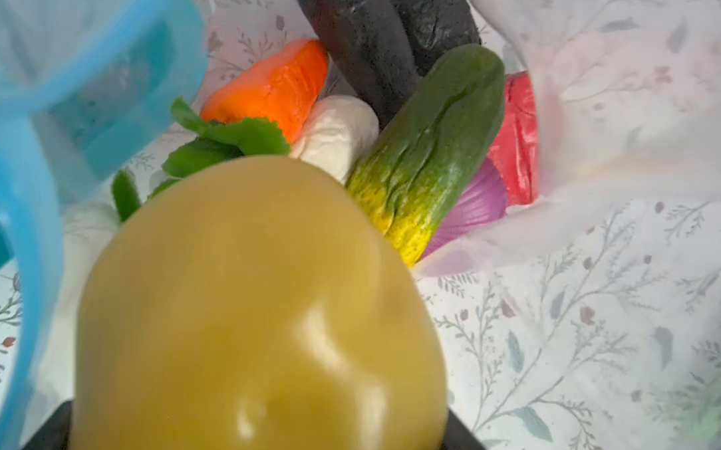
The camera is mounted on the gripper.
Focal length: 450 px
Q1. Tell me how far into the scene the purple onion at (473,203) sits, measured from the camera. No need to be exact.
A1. About 24 cm

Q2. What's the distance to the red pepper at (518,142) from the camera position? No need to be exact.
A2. About 27 cm

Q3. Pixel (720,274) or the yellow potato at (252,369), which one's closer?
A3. The yellow potato at (252,369)

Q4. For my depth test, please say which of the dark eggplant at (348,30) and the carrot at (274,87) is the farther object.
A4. The dark eggplant

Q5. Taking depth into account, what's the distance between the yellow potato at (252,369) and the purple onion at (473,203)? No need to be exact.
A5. About 19 cm

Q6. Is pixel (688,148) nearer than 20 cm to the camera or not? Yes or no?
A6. No

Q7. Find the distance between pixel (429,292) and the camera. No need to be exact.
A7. About 31 cm

